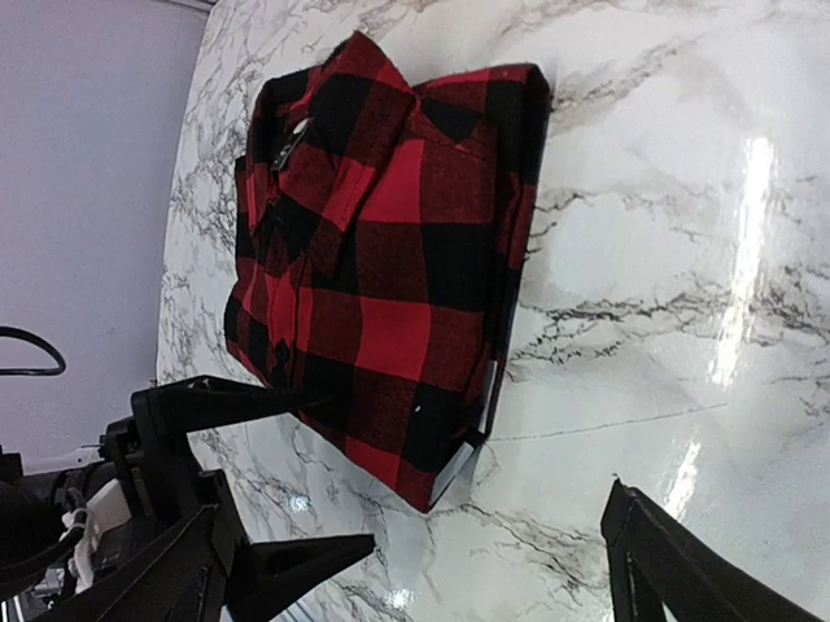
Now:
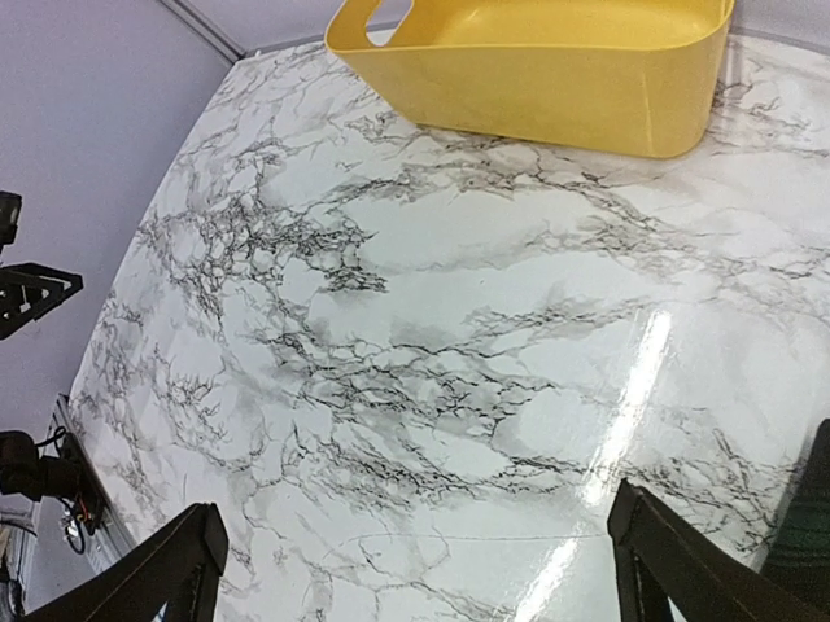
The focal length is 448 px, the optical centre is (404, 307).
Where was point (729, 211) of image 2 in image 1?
out of view
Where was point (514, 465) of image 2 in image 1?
[554, 323]
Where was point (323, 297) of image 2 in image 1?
hidden
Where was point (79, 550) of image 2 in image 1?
hidden
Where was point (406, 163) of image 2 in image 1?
[361, 14]
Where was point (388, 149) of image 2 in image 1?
[344, 9]
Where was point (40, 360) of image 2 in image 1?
[121, 355]
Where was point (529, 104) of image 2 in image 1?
out of view
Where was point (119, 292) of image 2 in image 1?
[169, 264]
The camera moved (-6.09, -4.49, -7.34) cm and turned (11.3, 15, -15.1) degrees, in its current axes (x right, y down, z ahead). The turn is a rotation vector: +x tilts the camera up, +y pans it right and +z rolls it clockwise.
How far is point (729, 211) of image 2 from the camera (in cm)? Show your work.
Same point in image 1: out of view, so can't triangulate
Estimated depth ~ 23.7 cm
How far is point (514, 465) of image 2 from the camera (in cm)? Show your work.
Same point in image 1: (554, 323)
Lens distortion: too large to triangulate
Estimated depth ~ 26.0 cm
